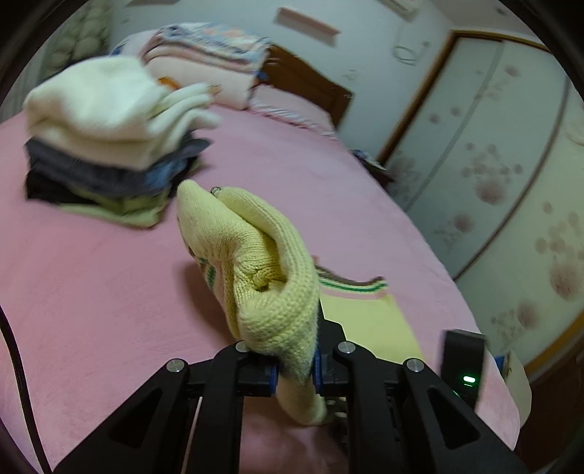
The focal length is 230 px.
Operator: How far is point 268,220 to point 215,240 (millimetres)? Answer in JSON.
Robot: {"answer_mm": 29}
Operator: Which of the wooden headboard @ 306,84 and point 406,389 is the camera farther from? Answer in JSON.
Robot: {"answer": "wooden headboard @ 306,84"}
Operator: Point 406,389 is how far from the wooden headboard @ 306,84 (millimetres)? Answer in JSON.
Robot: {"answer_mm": 1800}
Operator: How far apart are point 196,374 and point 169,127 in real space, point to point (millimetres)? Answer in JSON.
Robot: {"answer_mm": 255}
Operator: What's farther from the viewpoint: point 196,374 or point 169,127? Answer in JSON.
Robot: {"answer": "point 169,127"}
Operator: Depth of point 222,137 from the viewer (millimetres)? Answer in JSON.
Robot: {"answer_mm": 569}
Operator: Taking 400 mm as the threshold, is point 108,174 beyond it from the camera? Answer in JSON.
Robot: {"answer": false}
